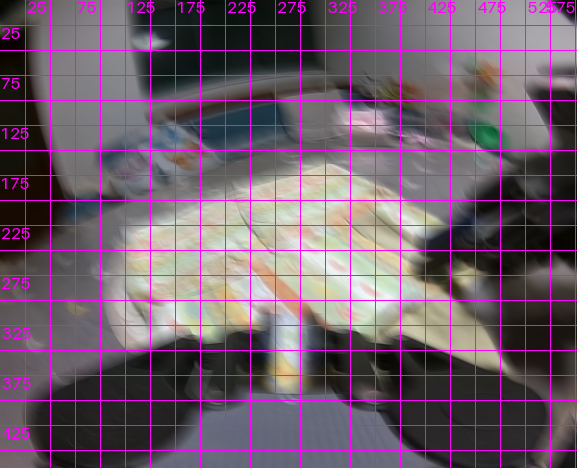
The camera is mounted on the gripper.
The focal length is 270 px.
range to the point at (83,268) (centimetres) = 28.8
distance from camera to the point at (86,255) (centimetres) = 31.5
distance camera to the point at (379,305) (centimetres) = 17.2
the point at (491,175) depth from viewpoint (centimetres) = 36.9
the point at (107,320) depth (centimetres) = 20.8
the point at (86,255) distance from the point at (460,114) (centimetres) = 216.6
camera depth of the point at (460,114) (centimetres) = 146.4
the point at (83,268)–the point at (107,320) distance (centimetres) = 14.3
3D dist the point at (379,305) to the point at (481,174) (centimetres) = 38.9
